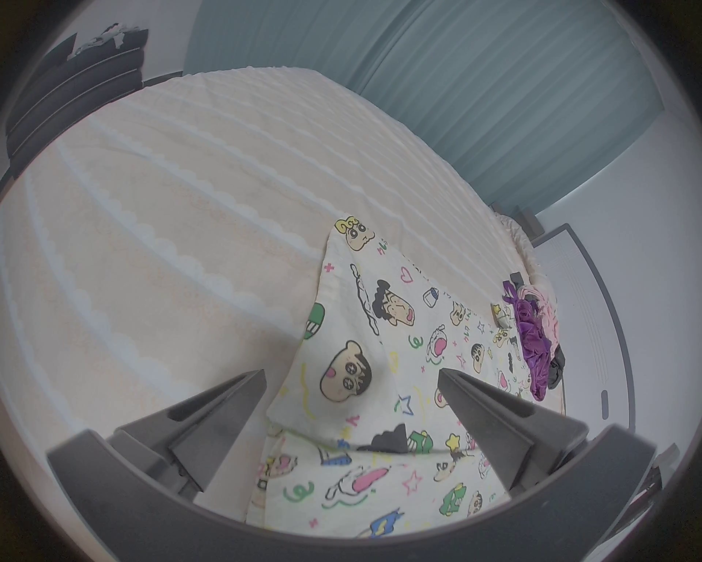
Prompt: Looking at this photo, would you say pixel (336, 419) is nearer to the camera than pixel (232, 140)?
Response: yep

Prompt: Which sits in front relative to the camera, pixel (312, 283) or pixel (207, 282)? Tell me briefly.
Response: Pixel (207, 282), it seems.

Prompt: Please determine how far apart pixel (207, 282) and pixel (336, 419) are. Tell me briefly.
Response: Around 5.6 inches.

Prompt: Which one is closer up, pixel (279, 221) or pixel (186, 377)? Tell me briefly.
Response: That would be pixel (186, 377).

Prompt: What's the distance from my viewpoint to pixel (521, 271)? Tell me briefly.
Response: That's 29.5 inches.

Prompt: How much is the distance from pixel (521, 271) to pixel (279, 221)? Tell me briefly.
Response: About 43.0 inches apart.

